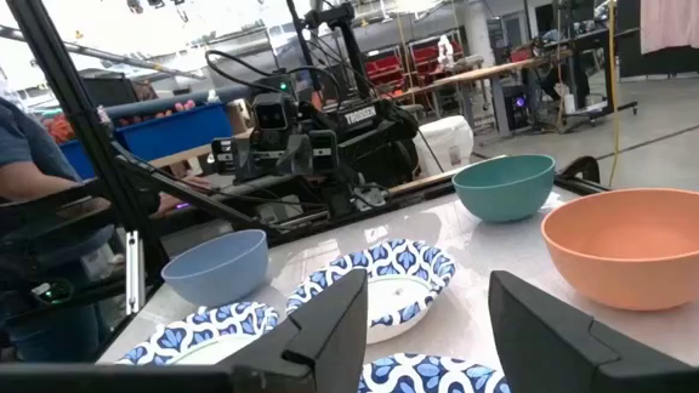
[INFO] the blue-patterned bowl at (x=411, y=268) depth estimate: 47.8 cm
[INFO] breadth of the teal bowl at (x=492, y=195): 13.4 cm
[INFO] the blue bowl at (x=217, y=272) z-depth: 53.4 cm
